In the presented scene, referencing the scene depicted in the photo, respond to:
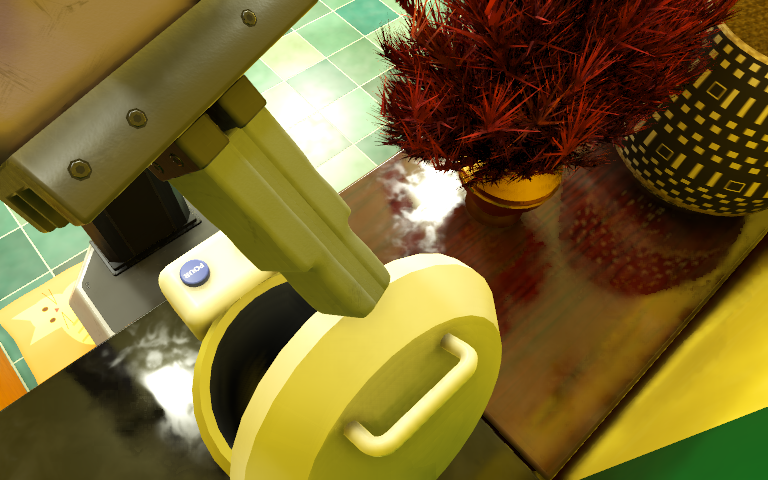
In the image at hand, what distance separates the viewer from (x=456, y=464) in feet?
1.998

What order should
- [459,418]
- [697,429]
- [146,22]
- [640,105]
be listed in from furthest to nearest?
[640,105] → [697,429] → [459,418] → [146,22]

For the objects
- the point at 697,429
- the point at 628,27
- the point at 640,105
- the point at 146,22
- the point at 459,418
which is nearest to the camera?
the point at 146,22

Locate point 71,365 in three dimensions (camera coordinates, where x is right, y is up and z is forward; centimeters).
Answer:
(-36.3, -14.6, 64.2)

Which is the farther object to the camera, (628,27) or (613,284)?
(613,284)

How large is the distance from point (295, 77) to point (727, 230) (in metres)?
1.648

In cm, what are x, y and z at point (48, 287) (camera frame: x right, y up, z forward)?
(-96.7, -13.7, 159.4)

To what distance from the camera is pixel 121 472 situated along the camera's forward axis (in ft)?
1.927

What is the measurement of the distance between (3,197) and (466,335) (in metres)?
0.201

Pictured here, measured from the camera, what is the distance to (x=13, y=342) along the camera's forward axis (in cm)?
151.2

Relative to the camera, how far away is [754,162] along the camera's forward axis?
0.640 metres

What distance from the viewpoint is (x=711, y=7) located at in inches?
21.12

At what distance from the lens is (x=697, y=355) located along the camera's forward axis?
0.565 m

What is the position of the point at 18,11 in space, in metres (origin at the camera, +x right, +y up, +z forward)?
(-0.075, 0.047, 0.114)

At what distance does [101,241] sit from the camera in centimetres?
126.8

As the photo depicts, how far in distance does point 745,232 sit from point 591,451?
0.414 m

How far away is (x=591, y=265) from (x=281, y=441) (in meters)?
0.610

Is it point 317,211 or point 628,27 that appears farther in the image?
point 628,27

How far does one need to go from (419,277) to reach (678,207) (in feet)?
2.258

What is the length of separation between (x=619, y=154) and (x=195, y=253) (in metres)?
0.611

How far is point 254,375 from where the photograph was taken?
0.524 metres

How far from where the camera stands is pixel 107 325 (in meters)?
1.293

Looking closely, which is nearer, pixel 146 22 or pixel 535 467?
pixel 146 22
